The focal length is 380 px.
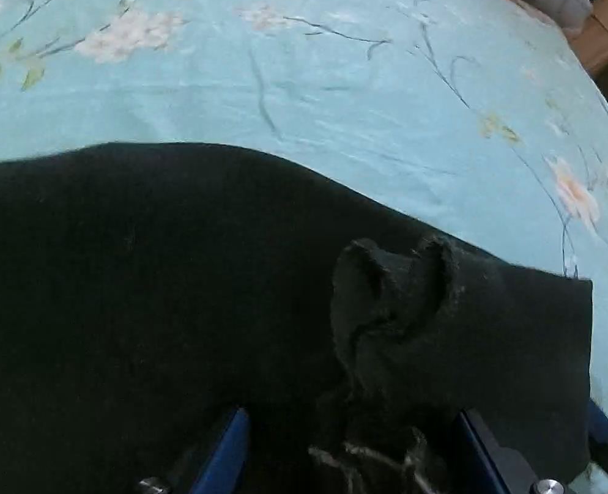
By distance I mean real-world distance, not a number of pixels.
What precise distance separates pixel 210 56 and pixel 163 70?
0.110ft

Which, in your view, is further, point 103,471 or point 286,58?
point 286,58

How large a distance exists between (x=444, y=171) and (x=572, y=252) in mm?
152

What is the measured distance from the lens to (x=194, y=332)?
0.426 feet

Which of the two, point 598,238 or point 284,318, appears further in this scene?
point 598,238

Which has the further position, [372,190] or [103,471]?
[372,190]

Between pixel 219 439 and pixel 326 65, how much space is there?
0.803ft

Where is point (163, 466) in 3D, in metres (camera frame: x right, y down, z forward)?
(-0.051, 0.072, 0.106)

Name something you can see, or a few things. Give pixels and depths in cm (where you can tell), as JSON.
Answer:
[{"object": "light blue flowered bed sheet", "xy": [236, 57], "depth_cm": 22.0}, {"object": "small ruffle", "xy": [389, 295]}]

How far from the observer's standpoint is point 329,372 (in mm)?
136

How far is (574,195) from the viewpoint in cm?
33.1

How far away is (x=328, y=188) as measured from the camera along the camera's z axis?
17.3 cm

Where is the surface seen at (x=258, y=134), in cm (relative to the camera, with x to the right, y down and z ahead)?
(-2.5, -6.1, 19.7)

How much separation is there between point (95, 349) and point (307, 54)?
22.9cm

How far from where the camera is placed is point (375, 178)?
0.701 ft

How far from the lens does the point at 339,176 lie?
0.670 ft

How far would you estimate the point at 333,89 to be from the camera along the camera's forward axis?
0.24 metres

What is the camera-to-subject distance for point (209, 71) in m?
0.21
